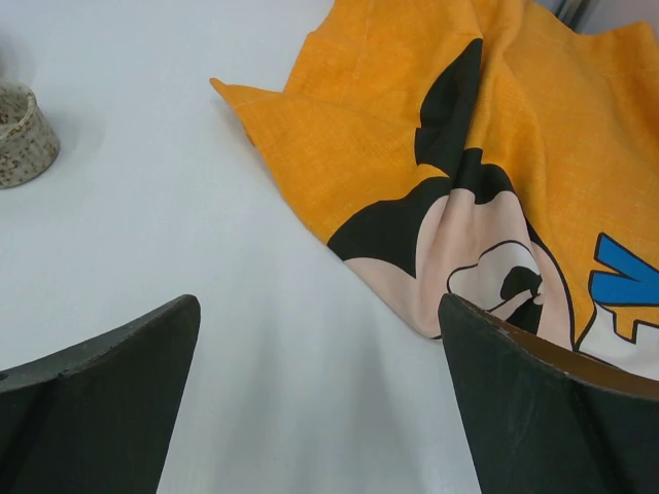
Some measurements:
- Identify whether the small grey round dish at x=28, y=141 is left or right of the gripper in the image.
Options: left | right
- left
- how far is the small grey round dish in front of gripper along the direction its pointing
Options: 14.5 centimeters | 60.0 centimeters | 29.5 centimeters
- 14.5 centimeters
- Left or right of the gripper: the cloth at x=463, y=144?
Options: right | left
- right
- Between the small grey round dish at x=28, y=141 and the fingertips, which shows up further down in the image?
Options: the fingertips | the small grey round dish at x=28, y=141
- the fingertips
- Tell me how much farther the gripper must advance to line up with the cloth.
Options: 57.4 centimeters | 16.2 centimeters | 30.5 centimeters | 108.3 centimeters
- 16.2 centimeters
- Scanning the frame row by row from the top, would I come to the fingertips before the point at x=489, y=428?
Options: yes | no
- yes
